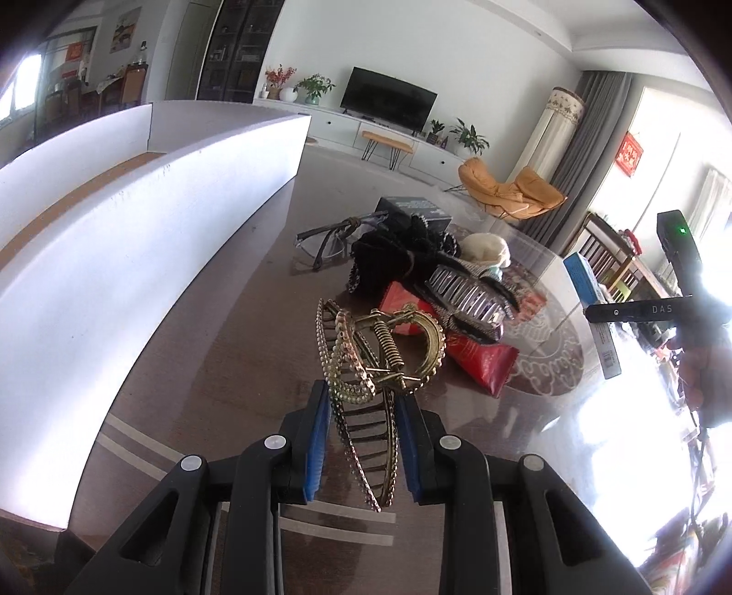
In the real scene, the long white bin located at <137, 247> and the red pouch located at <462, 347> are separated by 22.8 centimeters, point to point.
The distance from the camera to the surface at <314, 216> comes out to 32.4 centimeters.
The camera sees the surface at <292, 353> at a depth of 18.5 centimeters.
